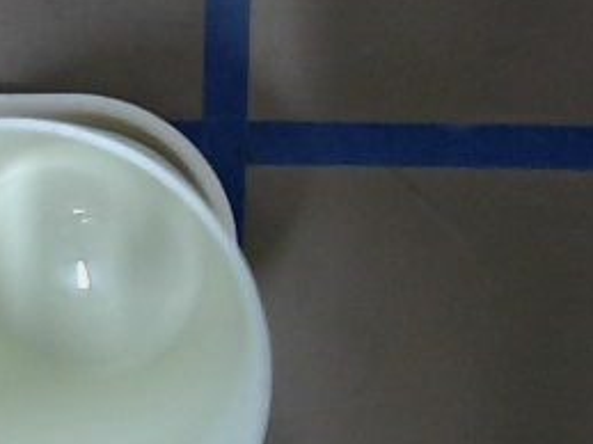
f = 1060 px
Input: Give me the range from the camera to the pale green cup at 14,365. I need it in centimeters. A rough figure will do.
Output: About 23 cm
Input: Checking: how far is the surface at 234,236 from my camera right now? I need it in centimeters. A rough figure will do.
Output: About 22 cm
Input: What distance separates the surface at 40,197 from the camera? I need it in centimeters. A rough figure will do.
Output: About 23 cm
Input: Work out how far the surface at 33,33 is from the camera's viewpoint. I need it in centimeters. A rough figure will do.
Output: About 22 cm
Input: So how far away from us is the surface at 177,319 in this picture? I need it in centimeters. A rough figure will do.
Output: About 23 cm
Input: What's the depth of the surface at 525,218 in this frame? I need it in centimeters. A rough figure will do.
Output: About 24 cm
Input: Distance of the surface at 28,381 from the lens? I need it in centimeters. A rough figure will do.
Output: About 22 cm
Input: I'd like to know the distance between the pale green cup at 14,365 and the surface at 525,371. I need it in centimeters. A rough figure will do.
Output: About 11 cm
